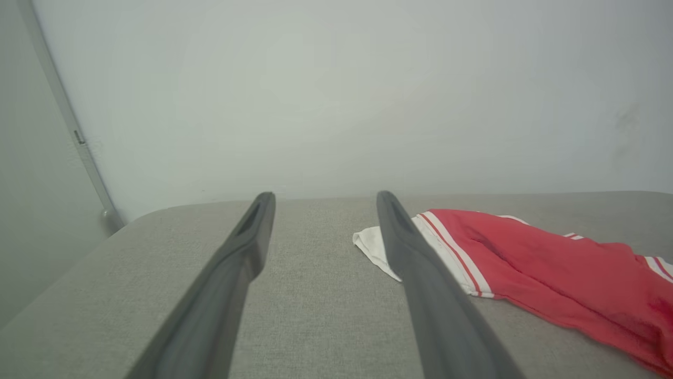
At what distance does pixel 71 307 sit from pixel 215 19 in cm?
55.7

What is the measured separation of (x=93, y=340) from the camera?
9.13 inches

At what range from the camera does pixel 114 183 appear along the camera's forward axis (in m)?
0.70

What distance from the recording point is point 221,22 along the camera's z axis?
1.765 feet

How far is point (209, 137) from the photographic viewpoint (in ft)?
2.10

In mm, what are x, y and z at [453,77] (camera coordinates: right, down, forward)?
(268, -233, 579)

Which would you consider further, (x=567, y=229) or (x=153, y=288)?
(x=567, y=229)

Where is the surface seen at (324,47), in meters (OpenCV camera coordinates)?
(-0.026, -0.290, 0.557)

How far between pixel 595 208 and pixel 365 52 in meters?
0.52

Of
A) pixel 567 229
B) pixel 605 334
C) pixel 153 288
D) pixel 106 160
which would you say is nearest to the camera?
pixel 605 334

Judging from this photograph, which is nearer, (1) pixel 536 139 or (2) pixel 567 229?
(2) pixel 567 229

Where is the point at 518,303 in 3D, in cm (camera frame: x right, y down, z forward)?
(18.0, 12.2, 24.5)

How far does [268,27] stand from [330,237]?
0.47m

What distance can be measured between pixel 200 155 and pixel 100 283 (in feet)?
1.34

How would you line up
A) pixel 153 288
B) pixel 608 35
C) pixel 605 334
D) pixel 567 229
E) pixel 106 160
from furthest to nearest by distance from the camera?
pixel 106 160
pixel 608 35
pixel 567 229
pixel 153 288
pixel 605 334

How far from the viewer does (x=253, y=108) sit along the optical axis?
2.004 feet

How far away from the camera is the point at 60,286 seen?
0.31 meters

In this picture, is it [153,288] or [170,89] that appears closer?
[153,288]

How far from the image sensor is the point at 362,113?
614 millimetres

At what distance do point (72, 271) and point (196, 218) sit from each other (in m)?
0.17

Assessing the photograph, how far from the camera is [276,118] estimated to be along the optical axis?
62.0 cm

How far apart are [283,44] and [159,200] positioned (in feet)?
1.80

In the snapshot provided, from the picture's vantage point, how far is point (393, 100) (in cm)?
60.1
